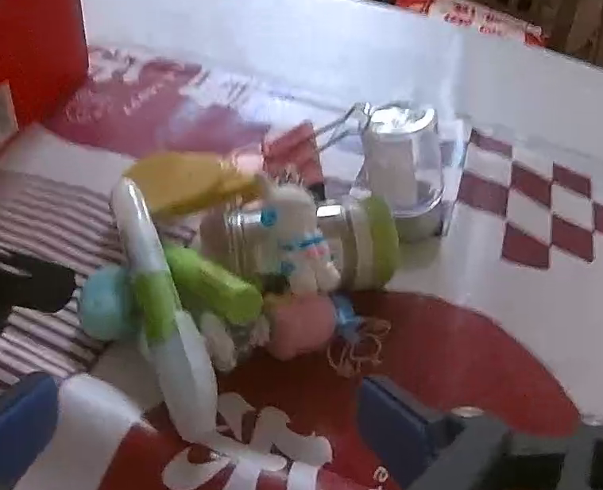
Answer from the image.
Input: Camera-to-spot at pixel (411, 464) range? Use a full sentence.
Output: The spot at pixel (411, 464) lies at roughly 10.8 cm from the camera.
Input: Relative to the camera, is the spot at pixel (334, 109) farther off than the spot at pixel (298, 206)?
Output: Yep.
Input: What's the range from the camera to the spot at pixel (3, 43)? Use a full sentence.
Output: The distance from the camera to the spot at pixel (3, 43) is 32.6 cm.
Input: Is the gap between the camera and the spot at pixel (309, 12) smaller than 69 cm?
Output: Yep.
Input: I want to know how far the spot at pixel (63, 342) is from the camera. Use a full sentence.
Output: The spot at pixel (63, 342) is at a depth of 25.7 cm.
